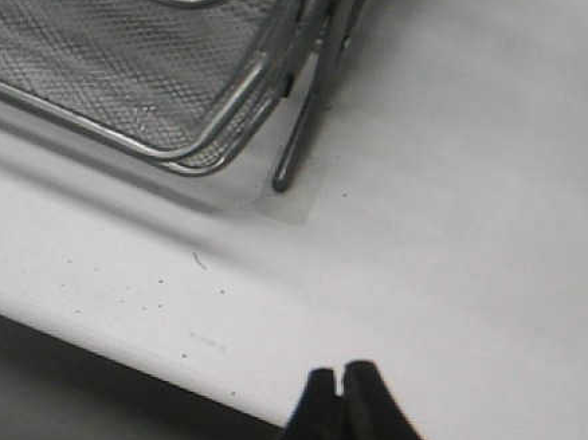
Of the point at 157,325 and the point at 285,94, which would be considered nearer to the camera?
the point at 285,94

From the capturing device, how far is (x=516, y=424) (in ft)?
1.121

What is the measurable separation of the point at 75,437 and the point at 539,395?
0.828 meters

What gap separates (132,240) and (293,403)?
120 millimetres

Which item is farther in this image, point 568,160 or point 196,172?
point 568,160

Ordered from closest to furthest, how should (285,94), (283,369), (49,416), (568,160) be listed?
(285,94)
(283,369)
(568,160)
(49,416)

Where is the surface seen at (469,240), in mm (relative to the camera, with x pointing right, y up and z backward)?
(100, -12, -370)

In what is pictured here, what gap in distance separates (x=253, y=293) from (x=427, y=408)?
110 mm

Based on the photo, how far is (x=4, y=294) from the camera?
1.124 ft

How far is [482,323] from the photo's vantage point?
357 millimetres

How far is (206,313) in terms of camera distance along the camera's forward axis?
0.347 metres

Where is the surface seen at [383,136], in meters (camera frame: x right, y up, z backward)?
(0.052, 0.049, -0.385)

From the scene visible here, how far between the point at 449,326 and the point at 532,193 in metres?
0.096

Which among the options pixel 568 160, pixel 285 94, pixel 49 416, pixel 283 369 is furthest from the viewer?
pixel 49 416

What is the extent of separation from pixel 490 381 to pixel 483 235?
82 millimetres

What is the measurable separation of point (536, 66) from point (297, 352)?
0.230m

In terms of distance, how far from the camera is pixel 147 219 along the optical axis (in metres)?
0.359

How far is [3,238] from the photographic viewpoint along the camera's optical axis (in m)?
0.350

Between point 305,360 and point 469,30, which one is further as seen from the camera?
point 469,30

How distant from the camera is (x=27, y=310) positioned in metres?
0.341

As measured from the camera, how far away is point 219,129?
0.256 metres

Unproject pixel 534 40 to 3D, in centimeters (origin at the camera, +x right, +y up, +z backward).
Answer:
(15.1, 11.2, -41.1)

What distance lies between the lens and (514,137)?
39.1 cm
